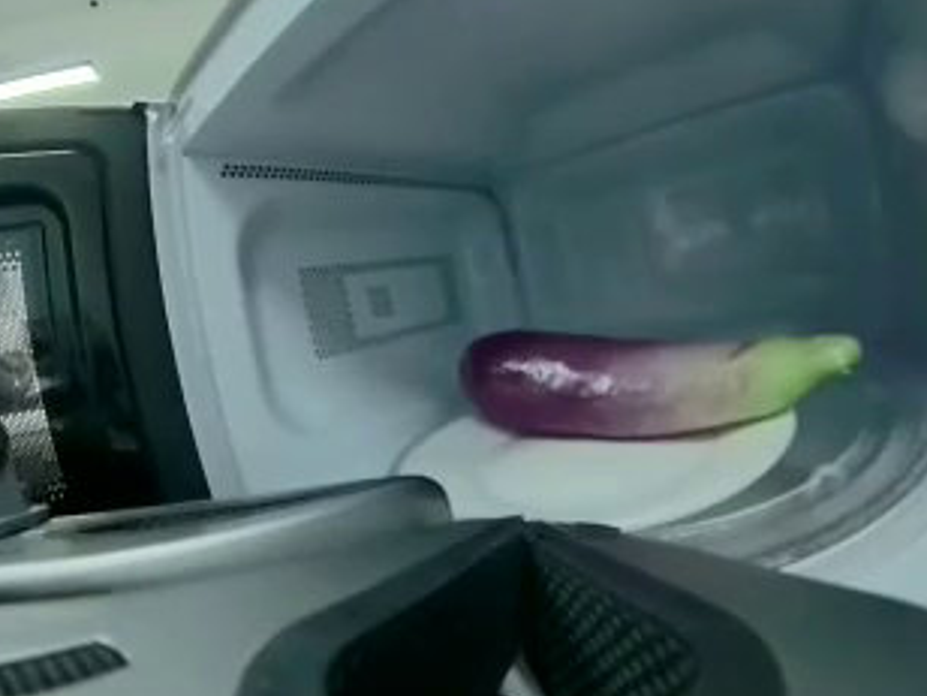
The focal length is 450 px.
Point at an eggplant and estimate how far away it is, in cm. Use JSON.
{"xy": [531, 384], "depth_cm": 18.0}
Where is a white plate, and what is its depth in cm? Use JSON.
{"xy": [537, 471], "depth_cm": 15.7}
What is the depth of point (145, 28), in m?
2.588
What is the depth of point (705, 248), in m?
0.309
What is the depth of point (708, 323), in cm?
32.2
